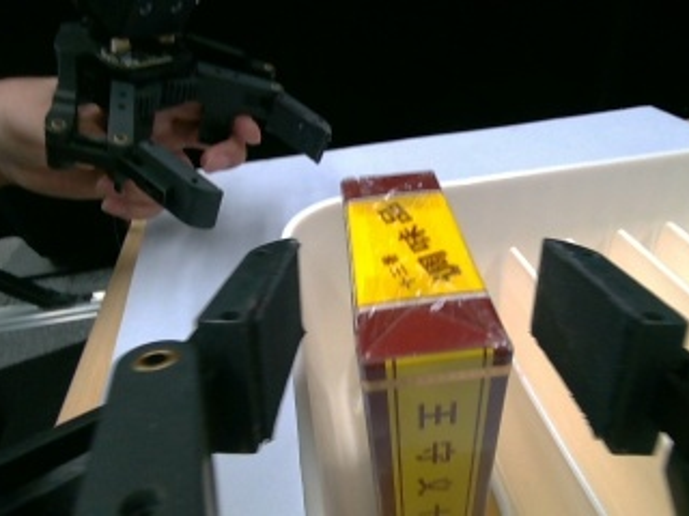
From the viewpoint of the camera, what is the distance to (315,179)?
1.265 ft

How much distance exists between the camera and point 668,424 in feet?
0.22

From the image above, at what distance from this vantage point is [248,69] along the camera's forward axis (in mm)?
272

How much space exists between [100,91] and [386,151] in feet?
0.80

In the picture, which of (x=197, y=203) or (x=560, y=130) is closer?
(x=197, y=203)

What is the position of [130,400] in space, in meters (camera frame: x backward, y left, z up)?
(-0.059, 0.026, -0.017)

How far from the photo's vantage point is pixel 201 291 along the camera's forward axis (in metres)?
0.28

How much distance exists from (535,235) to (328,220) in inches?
3.35

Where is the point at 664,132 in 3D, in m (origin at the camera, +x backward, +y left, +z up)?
(-0.399, -0.288, 0.114)

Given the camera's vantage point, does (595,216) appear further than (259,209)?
No

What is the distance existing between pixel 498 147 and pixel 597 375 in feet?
1.19

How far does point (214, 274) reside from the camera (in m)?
0.30

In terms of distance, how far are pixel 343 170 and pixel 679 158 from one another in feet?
0.84

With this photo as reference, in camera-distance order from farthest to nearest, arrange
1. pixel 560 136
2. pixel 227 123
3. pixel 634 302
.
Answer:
pixel 560 136 → pixel 227 123 → pixel 634 302

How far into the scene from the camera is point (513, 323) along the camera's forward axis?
0.618 ft

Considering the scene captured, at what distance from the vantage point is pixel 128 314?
0.28 m

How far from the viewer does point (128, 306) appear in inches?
11.25
